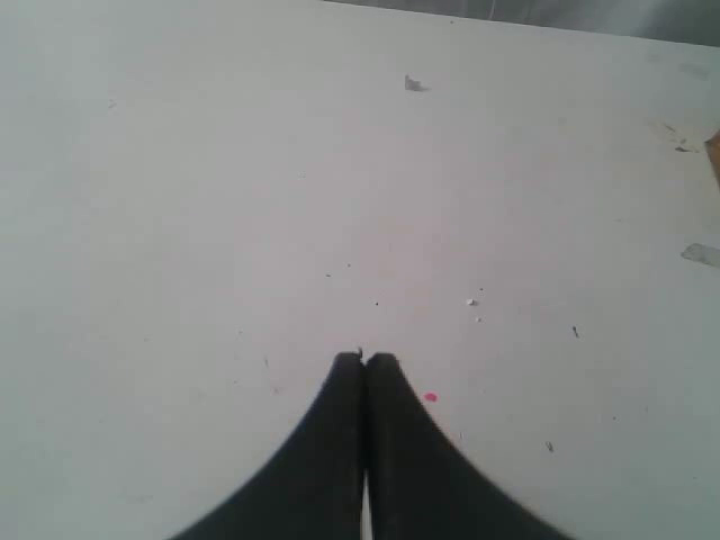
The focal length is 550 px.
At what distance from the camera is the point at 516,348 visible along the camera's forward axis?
290 millimetres

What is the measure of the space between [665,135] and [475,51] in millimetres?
202

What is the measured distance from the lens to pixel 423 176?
0.404m

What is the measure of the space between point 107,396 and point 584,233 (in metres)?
0.297

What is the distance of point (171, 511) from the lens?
0.216 metres

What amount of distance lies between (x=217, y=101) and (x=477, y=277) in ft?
0.888

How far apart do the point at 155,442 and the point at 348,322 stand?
10.8cm

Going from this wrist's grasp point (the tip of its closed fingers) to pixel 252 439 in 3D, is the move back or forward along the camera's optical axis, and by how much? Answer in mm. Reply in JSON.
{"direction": "forward", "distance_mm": 121}

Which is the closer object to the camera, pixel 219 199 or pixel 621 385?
pixel 621 385

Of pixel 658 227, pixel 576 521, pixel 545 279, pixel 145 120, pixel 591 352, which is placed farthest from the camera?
pixel 145 120

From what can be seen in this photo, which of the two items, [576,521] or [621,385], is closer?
[576,521]

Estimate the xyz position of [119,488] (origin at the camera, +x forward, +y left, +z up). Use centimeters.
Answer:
(22.1, 9.4, -9.6)

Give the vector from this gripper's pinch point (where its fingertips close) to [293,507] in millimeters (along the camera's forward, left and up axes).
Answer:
(-55, 9, 1)

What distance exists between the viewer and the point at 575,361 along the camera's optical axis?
0.941 feet

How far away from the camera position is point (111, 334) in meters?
0.278

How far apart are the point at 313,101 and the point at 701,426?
1.175ft

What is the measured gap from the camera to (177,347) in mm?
275

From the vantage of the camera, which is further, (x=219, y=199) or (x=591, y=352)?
(x=219, y=199)

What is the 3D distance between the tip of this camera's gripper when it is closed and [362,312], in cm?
18.1

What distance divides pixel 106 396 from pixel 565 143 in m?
0.377

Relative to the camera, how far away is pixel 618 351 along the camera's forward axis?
294 millimetres

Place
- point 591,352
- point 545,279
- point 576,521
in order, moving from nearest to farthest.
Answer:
point 576,521 → point 591,352 → point 545,279

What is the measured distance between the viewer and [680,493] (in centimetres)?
23.7

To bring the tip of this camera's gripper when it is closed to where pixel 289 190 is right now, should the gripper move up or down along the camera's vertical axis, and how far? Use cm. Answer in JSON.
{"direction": "up", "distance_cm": 6.9}

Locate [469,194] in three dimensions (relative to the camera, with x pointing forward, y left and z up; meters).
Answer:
(0.390, -0.079, 0.036)

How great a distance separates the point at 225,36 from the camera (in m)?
0.562

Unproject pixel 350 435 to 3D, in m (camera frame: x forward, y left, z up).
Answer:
(0.084, 0.001, -0.029)
